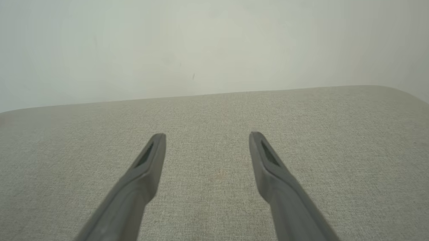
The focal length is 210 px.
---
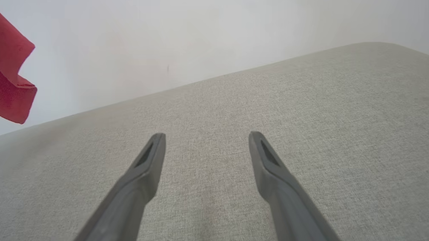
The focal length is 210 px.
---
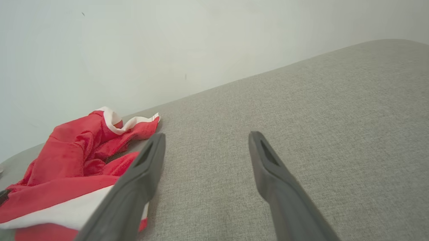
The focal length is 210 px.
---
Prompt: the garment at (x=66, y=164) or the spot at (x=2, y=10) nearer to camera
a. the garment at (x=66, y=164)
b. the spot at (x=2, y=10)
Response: a

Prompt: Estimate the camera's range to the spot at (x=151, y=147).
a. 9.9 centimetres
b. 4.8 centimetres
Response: a

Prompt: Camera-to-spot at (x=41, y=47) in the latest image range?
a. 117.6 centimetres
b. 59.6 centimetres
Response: b

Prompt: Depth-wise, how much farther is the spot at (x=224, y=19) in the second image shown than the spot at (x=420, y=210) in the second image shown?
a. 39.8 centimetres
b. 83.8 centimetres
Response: a

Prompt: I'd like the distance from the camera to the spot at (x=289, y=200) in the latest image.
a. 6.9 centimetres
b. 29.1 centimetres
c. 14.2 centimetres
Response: a

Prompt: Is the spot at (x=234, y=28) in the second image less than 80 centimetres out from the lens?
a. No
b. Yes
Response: b

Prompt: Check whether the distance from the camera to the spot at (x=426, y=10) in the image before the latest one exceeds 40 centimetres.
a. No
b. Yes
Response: b

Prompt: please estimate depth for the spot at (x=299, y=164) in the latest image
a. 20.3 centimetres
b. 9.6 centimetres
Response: a

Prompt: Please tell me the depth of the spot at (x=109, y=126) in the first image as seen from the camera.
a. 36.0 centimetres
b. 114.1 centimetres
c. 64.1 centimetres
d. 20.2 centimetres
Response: a

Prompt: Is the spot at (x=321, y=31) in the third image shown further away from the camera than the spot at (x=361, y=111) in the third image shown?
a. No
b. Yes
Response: b

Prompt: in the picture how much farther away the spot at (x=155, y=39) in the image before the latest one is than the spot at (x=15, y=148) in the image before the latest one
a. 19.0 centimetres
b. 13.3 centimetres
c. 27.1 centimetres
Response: a

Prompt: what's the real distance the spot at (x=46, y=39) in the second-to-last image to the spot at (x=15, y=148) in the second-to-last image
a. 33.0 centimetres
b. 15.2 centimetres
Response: a

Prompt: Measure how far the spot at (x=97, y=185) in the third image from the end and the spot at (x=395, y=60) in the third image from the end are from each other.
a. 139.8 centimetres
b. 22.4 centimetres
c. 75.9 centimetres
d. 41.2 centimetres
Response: c

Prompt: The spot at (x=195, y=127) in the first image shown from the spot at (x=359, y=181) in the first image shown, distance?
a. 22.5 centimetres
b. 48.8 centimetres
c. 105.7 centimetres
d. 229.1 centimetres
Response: a

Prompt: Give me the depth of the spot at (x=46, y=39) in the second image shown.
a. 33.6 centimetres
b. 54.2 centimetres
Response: b

